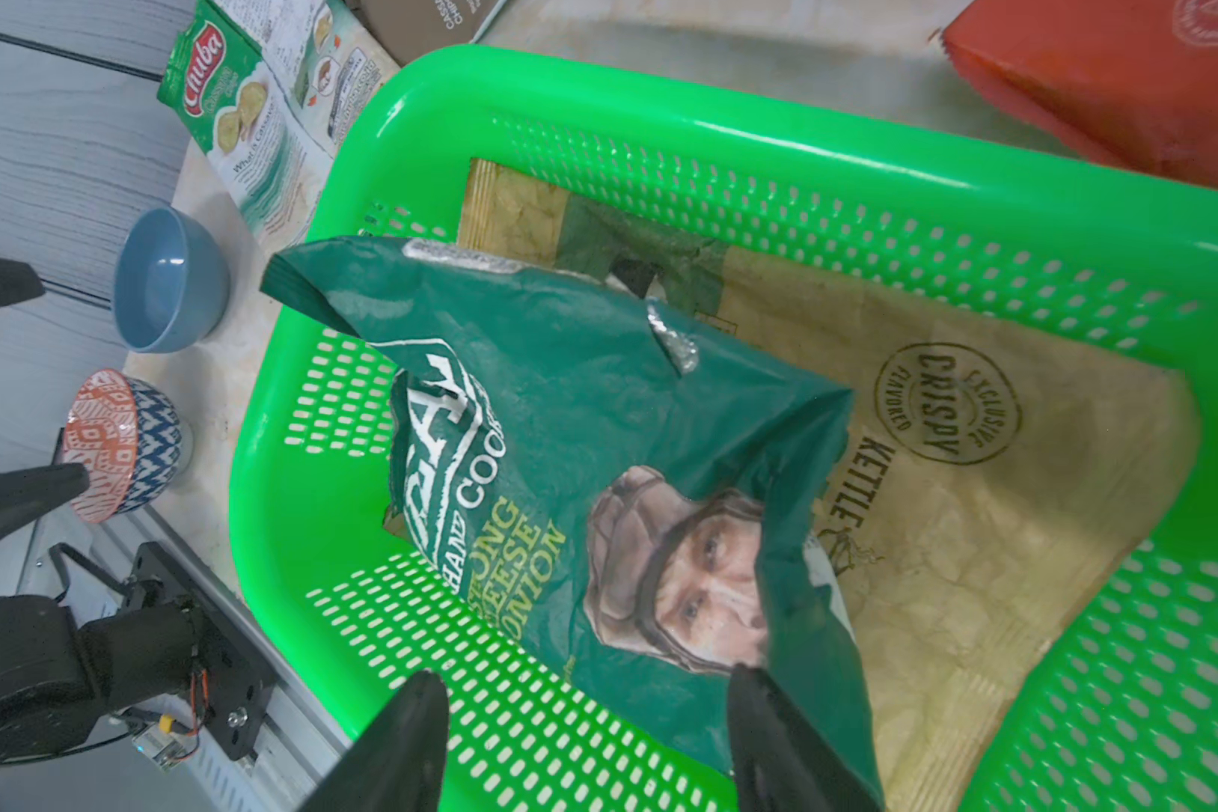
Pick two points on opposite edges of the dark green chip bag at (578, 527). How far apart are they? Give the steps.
Actual size ≈ 14.1 cm
Edge pixels: (523, 647), (678, 313)
Size in pixels = √((678 − 523)² + (647 − 313)²) = 368 px
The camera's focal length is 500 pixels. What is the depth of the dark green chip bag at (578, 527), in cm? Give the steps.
Distance = focal length × actual size ÷ size in pixels = 500 × 14.1 ÷ 368 = 19.2 cm
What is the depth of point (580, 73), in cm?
18.6
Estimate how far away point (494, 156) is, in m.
0.254
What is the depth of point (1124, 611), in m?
0.156
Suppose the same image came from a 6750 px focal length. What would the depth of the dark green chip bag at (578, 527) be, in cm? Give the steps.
Distance = focal length × actual size ÷ size in pixels = 6750 × 14.1 ÷ 368 = 258.6 cm
